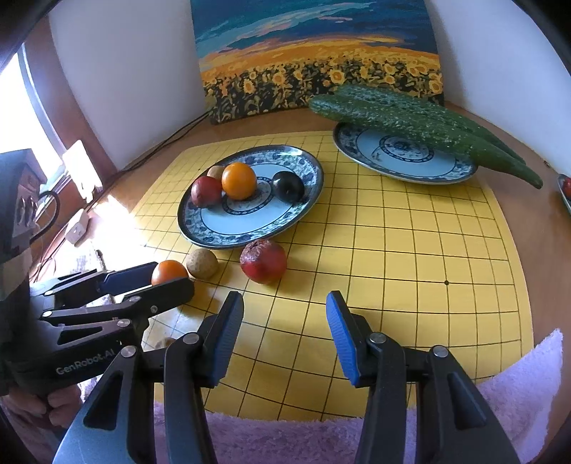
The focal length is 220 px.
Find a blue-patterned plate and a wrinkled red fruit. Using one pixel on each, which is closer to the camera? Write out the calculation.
Blue-patterned plate: at (306, 199), depth ≈ 18.1 cm
Wrinkled red fruit: at (263, 261), depth ≈ 13.2 cm
Depths: 13.2 < 18.1
Answer: wrinkled red fruit
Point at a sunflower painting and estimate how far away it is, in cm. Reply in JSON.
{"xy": [321, 60], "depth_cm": 30.0}
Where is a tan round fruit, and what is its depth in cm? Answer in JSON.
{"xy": [202, 263], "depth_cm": 15.1}
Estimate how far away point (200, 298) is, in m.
0.155
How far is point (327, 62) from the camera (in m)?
0.300
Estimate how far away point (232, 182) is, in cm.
18.7
